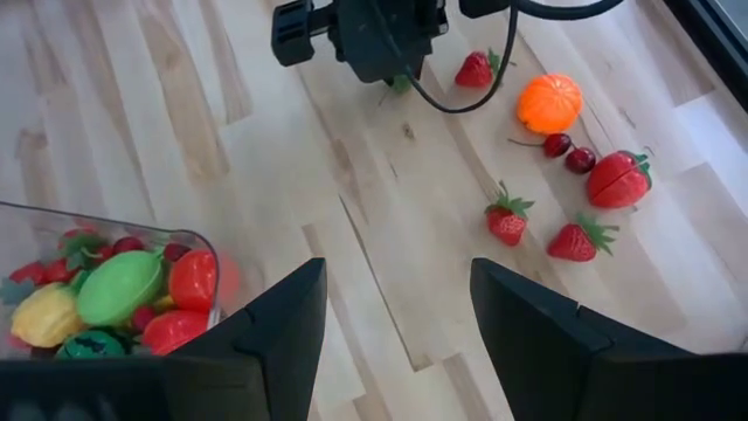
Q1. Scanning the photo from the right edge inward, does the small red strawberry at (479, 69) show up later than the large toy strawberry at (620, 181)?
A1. yes

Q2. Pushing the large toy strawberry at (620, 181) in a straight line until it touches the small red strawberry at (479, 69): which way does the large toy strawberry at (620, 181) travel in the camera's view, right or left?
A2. left

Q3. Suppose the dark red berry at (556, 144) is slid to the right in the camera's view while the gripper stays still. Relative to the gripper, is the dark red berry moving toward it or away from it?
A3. away from it

